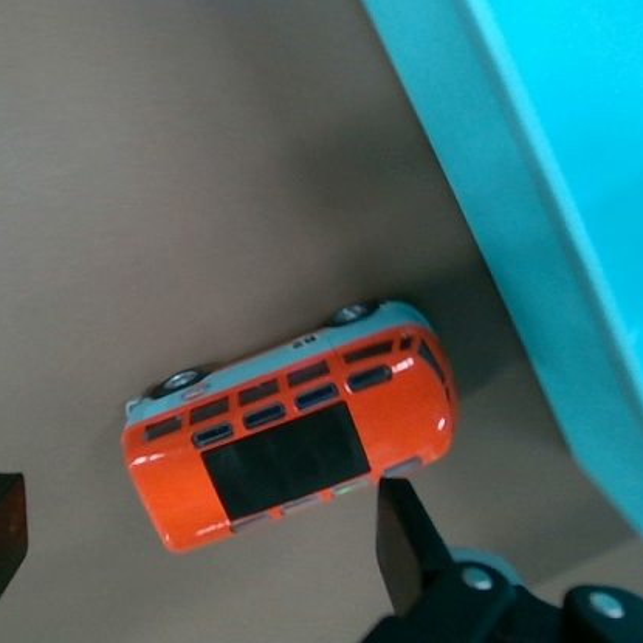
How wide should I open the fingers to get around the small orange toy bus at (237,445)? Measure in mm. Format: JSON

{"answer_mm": 56}

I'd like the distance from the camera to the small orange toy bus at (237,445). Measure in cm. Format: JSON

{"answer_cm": 19.7}

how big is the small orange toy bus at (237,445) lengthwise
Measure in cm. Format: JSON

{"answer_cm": 11.3}

